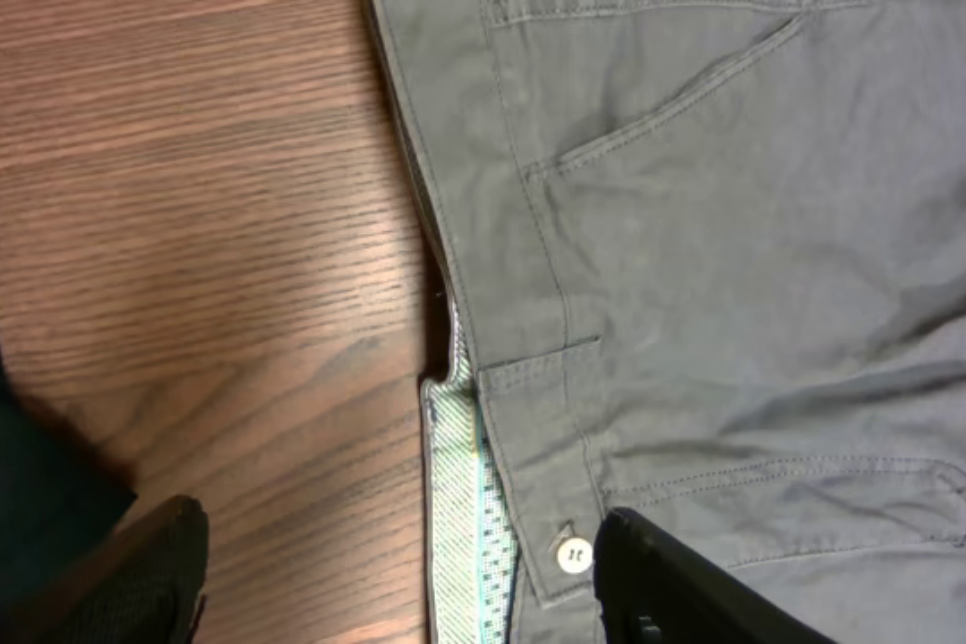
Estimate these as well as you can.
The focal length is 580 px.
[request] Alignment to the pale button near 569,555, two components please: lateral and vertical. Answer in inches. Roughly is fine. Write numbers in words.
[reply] right: three inches and down: five inches
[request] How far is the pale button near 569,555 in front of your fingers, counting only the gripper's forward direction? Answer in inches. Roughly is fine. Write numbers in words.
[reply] four inches
